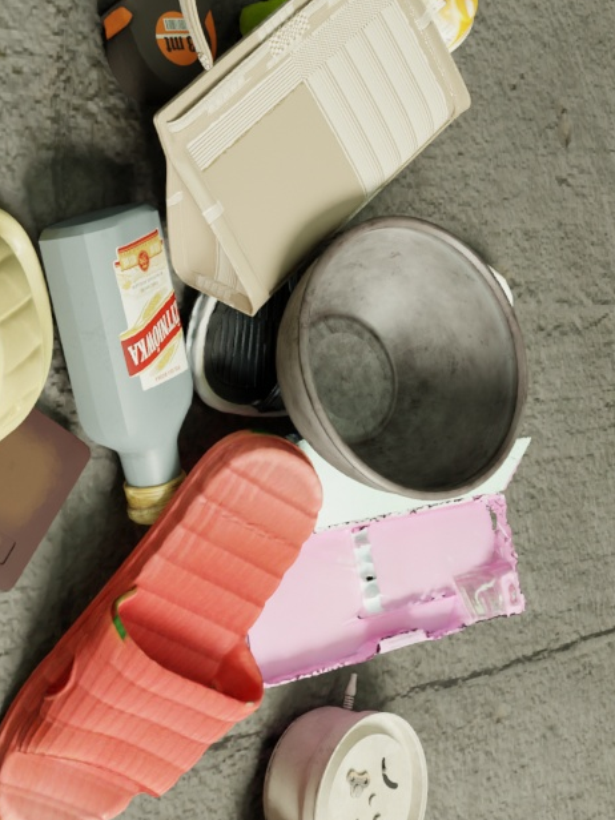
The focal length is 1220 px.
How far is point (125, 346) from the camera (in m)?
0.606
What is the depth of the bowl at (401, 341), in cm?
63.7
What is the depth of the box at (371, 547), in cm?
74.2
